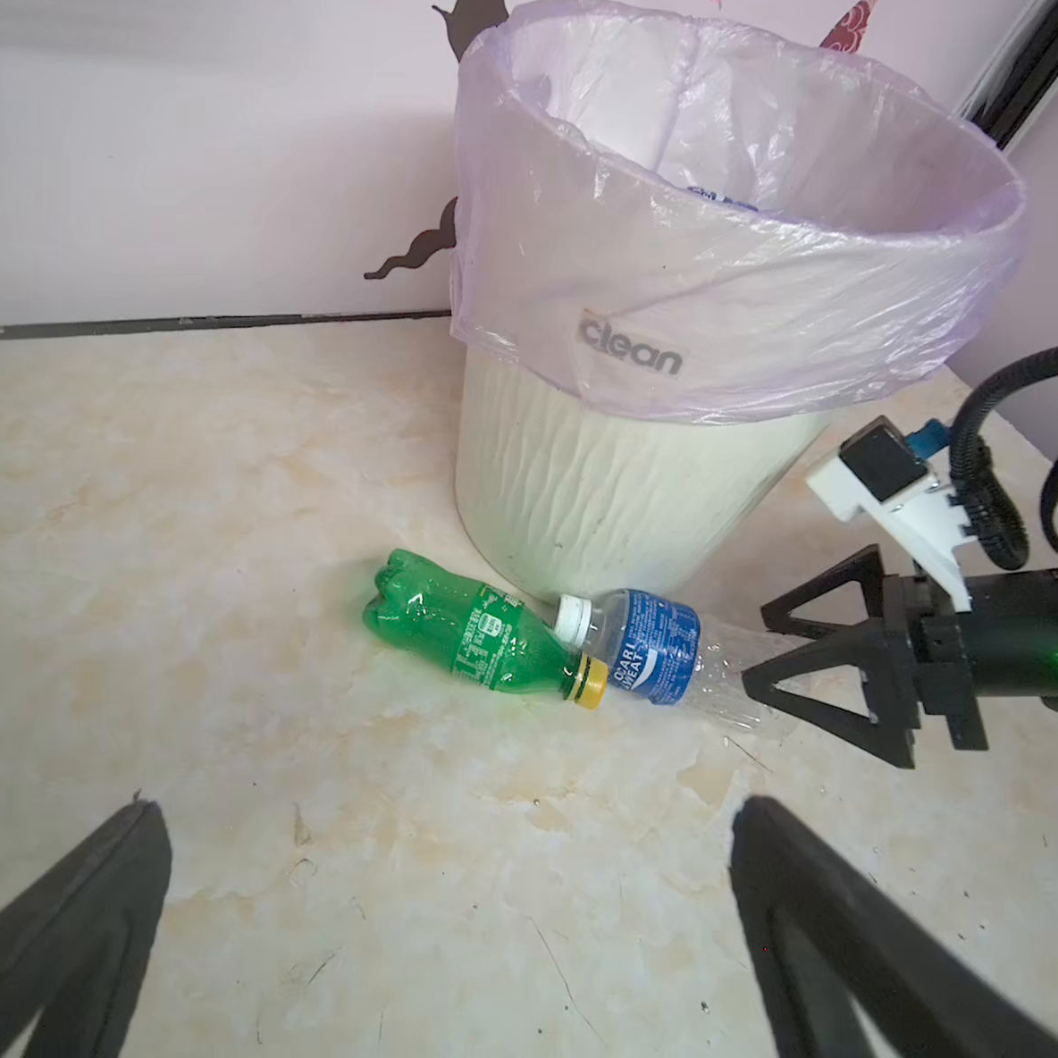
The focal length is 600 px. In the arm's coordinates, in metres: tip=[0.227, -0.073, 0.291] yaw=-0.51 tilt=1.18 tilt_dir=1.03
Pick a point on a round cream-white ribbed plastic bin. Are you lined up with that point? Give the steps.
Round cream-white ribbed plastic bin: at (597, 501)
Spot straight below the gripper: (388, 989)
Error right in the image ≈ 0.110 m
Error up in the image ≈ 0.207 m
Image right, in the arm's axes = (cos(yaw), sin(yaw)) = (cos(-0.51), sin(-0.51)) = (0.873, -0.488)
Image up, in the arm's axes = (-sin(yaw), cos(yaw)) = (0.488, 0.873)
Move = error right × image right + error up × image up = 0.110 × (0.873, -0.488) + 0.207 × (0.488, 0.873) = (0.197, 0.127) m
Goal = tip + move = (0.227, -0.073) + (0.197, 0.127) = (0.424, 0.054) m
Length of the move = √(0.197² + 0.127²) = 0.234 m
Lined up (within 0.02 m)? 0.234 ≥ 0.02, so no
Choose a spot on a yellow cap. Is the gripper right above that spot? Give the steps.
Yellow cap: at (591, 672)
Spot straight below the gripper: (388, 989)
Error right in the image ≈ 0.118 m
Error up in the image ≈ 0.145 m
Image right, in the arm's axes = (cos(yaw), sin(yaw)) = (cos(-0.51), sin(-0.51)) = (0.873, -0.488)
Image up, in the arm's axes = (-sin(yaw), cos(yaw)) = (0.488, 0.873)
Move = error right × image right + error up × image up = 0.118 × (0.873, -0.488) + 0.145 × (0.488, 0.873) = (0.174, 0.069) m
Goal = tip + move = (0.227, -0.073) + (0.174, 0.069) = (0.401, -0.004) m
Length of the move = √(0.174² + 0.069²) = 0.187 m
Lined up (within 0.02 m)? 0.187 ≥ 0.02, so no
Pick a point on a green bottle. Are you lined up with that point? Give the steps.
Green bottle: at (436, 613)
Spot straight below the gripper: (388, 989)
Error right in the image ≈ 0.021 m
Error up in the image ≈ 0.174 m
Image right, in the arm's axes = (cos(yaw), sin(yaw)) = (cos(-0.51), sin(-0.51)) = (0.873, -0.488)
Image up, in the arm's axes = (-sin(yaw), cos(yaw)) = (0.488, 0.873)
Move = error right × image right + error up × image up = 0.021 × (0.873, -0.488) + 0.174 × (0.488, 0.873) = (0.103, 0.142) m
Goal = tip + move = (0.227, -0.073) + (0.103, 0.142) = (0.330, 0.069) m
Length of the move = √(0.103² + 0.142²) = 0.175 m
Lined up (within 0.02 m)? 0.175 ≥ 0.02, so no
